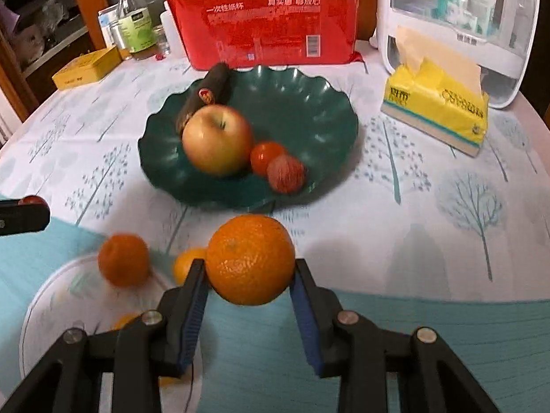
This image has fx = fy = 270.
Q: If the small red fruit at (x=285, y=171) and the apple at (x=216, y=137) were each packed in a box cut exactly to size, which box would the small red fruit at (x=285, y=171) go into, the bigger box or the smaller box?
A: the smaller box
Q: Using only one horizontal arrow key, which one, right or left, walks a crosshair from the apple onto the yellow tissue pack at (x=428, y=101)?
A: right
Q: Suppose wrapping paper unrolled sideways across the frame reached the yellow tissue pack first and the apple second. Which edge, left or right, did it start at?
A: right
